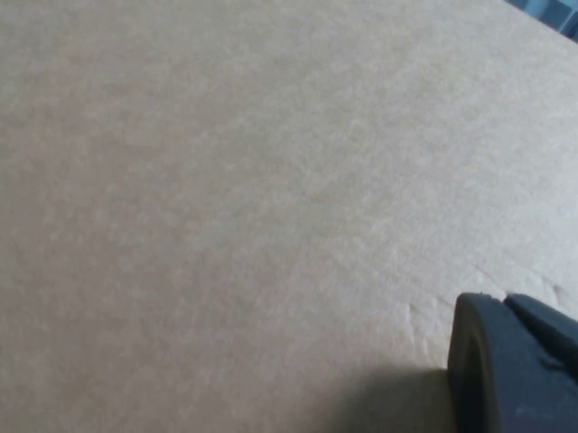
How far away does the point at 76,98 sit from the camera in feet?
0.493

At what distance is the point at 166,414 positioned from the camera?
106 mm

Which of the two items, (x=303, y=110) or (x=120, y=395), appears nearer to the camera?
(x=120, y=395)

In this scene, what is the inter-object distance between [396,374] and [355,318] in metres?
0.015

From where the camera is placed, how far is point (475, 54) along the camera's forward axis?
0.211 metres

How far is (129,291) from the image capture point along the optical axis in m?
0.119

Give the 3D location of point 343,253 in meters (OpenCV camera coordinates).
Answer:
(0.015, 0.008, 0.139)

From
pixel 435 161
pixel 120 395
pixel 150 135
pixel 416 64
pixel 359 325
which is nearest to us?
pixel 120 395

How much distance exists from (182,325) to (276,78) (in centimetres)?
9.3

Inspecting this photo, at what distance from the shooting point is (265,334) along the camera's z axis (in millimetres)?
120

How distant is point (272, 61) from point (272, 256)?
7.8cm

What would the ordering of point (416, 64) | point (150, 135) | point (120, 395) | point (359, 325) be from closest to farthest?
1. point (120, 395)
2. point (359, 325)
3. point (150, 135)
4. point (416, 64)

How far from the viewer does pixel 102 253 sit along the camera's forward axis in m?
0.123

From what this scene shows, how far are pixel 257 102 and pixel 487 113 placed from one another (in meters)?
0.081

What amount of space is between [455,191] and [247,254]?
0.227 feet

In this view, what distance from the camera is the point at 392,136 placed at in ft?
0.562

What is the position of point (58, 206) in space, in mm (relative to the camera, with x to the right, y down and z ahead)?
(-52, -4, 128)

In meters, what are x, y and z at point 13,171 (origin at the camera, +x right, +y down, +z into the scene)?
(-0.064, -0.012, 0.131)

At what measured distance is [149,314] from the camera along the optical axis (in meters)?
0.117

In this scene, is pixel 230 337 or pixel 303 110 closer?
pixel 230 337

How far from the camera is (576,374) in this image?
84 mm

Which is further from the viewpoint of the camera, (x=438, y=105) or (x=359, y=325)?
(x=438, y=105)

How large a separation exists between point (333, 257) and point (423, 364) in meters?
0.033
